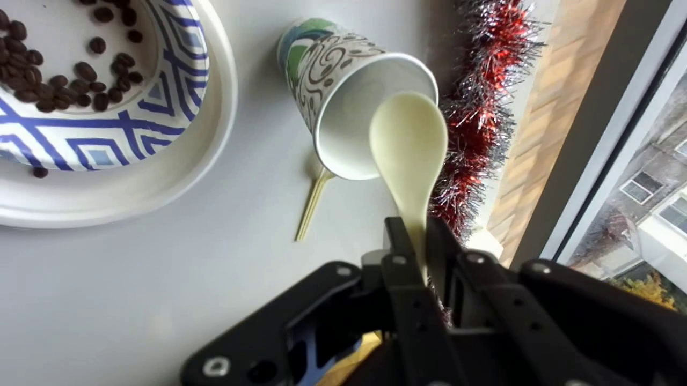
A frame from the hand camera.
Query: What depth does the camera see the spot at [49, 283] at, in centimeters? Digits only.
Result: 35.6
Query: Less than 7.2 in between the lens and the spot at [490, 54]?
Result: Nope.
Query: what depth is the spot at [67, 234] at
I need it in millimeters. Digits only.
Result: 331
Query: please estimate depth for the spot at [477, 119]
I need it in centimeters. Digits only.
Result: 40.9
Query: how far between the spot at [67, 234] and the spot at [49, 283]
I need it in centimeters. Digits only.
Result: 6.3
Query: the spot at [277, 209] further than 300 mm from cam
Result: Yep.
